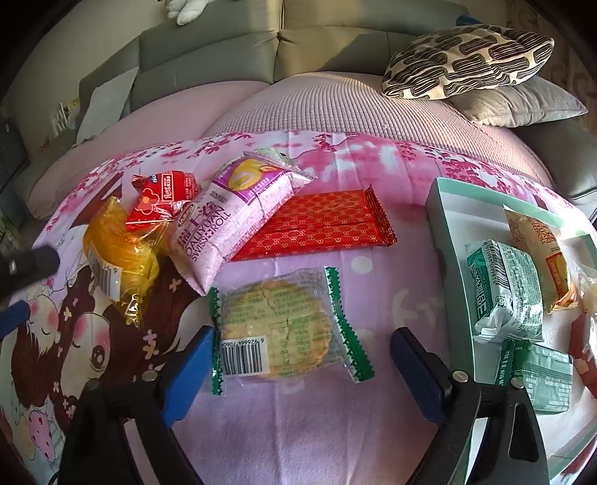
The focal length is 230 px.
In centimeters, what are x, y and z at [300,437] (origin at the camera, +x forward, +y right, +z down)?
(8.9, -0.1, 8.6)

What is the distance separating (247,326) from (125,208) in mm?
204

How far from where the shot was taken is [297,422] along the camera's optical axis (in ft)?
0.308

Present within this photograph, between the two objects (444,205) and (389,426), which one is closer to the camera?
(389,426)

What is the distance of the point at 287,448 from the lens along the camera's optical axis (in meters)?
0.086

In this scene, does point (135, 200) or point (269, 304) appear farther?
point (135, 200)

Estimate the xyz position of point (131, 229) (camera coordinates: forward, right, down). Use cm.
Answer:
(12.7, -12.1, -2.4)

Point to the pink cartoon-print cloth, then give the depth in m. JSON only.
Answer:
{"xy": [298, 428], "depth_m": 0.092}

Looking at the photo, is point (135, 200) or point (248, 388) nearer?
point (248, 388)

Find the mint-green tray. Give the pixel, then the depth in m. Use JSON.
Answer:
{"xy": [447, 238], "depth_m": 0.119}

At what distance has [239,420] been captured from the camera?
0.311 feet

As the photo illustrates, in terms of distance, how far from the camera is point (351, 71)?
1.831ft

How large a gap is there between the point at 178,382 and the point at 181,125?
521 millimetres

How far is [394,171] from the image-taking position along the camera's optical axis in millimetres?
198

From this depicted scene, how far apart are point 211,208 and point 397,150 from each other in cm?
20.8

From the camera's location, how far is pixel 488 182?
18.9 cm

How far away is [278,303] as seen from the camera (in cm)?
11.4

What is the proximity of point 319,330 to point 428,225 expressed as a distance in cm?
12.3

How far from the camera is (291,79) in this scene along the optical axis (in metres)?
0.519
